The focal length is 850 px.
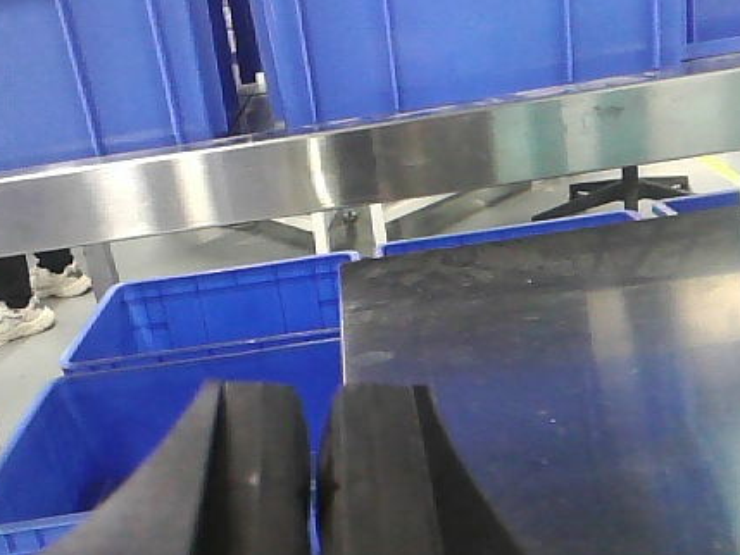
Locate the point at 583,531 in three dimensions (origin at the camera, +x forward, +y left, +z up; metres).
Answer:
(0.337, -0.080, -0.096)

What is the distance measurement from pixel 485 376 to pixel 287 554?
0.376 metres

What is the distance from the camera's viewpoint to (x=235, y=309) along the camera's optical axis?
1389mm

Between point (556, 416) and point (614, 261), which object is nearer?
point (556, 416)

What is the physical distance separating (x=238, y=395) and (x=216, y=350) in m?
1.016

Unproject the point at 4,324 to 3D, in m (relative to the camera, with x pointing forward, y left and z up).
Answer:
(2.386, 1.052, -0.139)

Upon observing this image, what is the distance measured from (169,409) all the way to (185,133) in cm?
55.4

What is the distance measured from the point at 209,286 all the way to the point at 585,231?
2.767 ft

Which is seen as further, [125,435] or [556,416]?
[125,435]

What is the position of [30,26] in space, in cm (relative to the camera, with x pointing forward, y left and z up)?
(60.3, 24.8, 18.4)

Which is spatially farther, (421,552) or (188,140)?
(188,140)

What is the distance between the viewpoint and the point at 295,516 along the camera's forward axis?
9.5 cm

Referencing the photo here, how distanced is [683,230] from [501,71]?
175 mm

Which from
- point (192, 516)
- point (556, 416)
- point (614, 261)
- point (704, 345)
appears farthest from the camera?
point (614, 261)

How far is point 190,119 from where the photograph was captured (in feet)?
2.106

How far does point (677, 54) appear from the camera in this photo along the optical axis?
666 mm

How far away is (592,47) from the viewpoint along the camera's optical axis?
2.163 ft

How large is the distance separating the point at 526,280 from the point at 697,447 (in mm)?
207

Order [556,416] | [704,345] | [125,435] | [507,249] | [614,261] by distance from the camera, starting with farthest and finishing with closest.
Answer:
[125,435]
[507,249]
[614,261]
[704,345]
[556,416]

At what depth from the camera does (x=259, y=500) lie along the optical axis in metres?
0.095

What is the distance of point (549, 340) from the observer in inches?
19.21

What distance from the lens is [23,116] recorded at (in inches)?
24.68

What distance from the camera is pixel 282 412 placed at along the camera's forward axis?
0.111m
